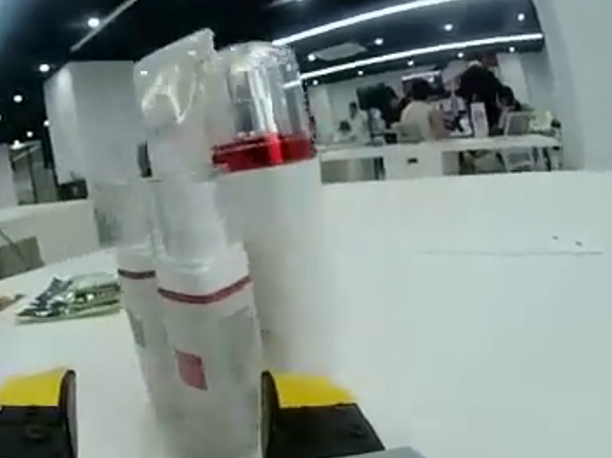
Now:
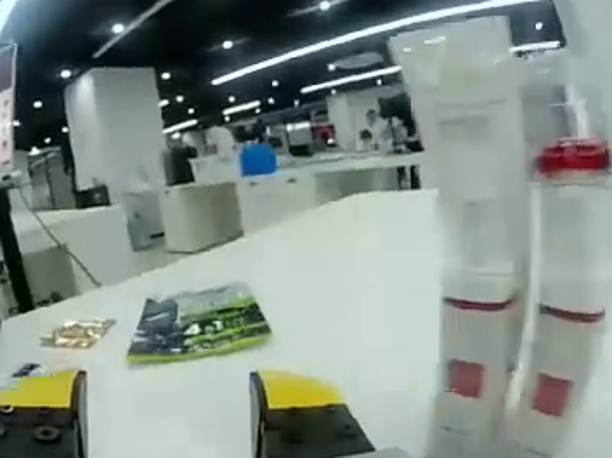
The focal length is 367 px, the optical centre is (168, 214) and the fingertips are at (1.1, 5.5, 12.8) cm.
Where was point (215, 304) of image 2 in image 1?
[96, 282]
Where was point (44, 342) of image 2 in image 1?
out of view
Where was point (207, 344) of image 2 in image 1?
[76, 310]
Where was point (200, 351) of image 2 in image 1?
[69, 315]
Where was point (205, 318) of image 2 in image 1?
[82, 292]
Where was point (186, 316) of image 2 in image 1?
[72, 290]
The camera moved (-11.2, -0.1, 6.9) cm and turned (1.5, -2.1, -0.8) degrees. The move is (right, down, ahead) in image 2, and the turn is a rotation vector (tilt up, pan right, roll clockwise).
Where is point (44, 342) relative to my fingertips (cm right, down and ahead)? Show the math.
Same point in image 1: out of view, so can't triangulate
Estimated depth ≈ 34.0 cm
Right of the camera ≈ -12.6 cm
Down from the camera ≈ 12.9 cm
From the fingertips = (right, down, depth) - fingertips = (-12.6, 12.9, 34.0) - (1.1, 5.5, 12.8) = (-13.7, 7.4, 21.2) cm
Is that point where the fingertips would close? no
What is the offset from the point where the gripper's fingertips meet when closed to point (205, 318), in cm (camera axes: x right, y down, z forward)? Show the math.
Same point in image 1: (82, 292)
Lens distortion: small
Without the rotation = (82, 292) rotated by (-1.5, 2.1, 0.8) degrees = (94, 300)
Disparity in x = 94 - 205 = -111 px
Pixels from centre = 94 - 168 = -74 px
Depth = (focal length × move right - pixels from centre × move ahead) / disparity = (367 × (-11.2) - (-74) × 6.9) / (-111) = (-4110.4 - (-510.6)) / (-111) = -3599.8 / (-111) = 32.4 cm
Right of the camera ≈ 3.3 cm
Down from the camera ≈ 9.4 cm
From the fingertips = (right, down, depth) - fingertips = (3.3, 9.4, 32.4) - (1.1, 5.5, 12.8) = (2.2, 3.9, 19.6) cm
Is that point where the fingertips would close? no
